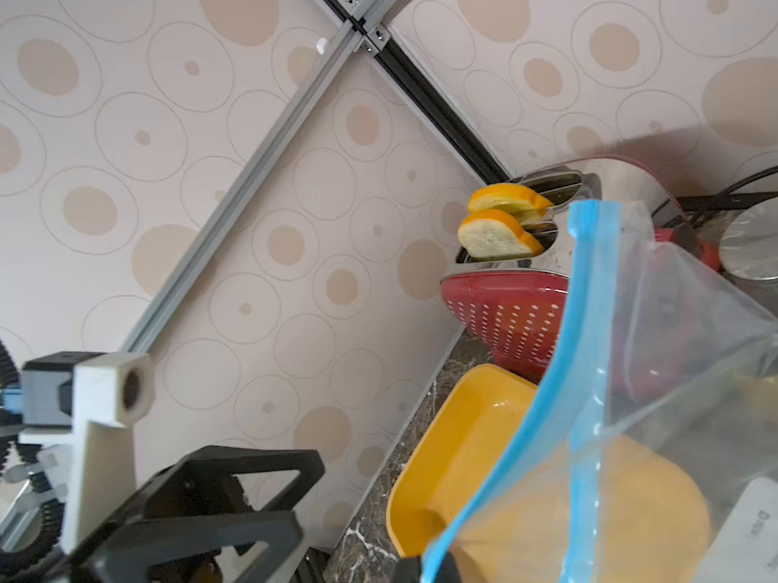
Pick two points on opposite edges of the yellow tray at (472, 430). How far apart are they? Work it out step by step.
Actual span ≈ 25.1 cm
Edges: (396, 549), (508, 372)
Span in pixels = √((508 − 396)² + (549 − 372)²) = 209 px
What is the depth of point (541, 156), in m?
0.739
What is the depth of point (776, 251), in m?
0.304
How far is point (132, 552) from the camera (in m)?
0.185
